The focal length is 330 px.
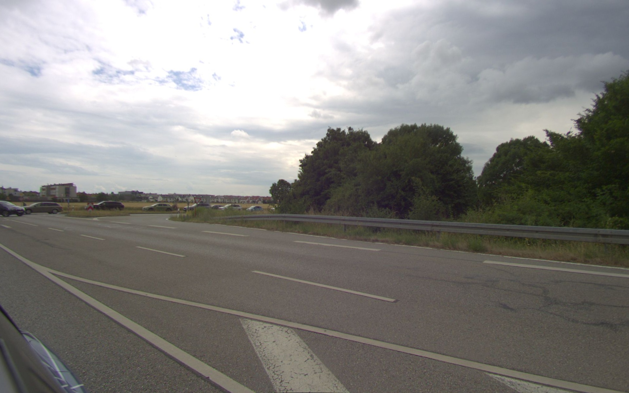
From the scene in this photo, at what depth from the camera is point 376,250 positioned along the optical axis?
9405 mm

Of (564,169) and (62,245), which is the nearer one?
(62,245)

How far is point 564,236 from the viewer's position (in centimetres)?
796

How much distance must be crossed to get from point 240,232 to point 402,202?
9.03 metres

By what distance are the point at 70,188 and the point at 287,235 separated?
39543 millimetres

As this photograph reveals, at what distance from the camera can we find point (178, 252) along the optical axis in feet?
31.0

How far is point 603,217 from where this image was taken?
11.3 metres

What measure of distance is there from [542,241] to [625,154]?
6.15 m

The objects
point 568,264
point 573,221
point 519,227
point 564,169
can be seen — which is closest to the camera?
point 568,264

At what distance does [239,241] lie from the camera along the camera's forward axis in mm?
11870

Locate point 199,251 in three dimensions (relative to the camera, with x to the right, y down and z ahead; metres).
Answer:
(-3.21, 1.59, 9.54)

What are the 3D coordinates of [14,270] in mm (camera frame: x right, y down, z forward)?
(-6449, 1595, 7135)

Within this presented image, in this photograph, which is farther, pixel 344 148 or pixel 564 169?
pixel 344 148

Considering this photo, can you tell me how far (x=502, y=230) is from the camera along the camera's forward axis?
900 centimetres

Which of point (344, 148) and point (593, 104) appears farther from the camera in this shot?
point (344, 148)

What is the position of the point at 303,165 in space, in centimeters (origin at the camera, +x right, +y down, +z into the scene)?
(-70, -313, 3481)

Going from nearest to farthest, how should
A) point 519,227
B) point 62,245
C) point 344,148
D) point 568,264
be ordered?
point 568,264 < point 519,227 < point 62,245 < point 344,148

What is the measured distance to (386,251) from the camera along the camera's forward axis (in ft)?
30.1

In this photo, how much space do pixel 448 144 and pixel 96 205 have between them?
110ft

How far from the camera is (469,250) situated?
901 centimetres

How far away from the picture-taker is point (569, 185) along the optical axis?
44.6 ft

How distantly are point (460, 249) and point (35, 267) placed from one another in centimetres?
1067

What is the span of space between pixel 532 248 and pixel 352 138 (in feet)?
86.6
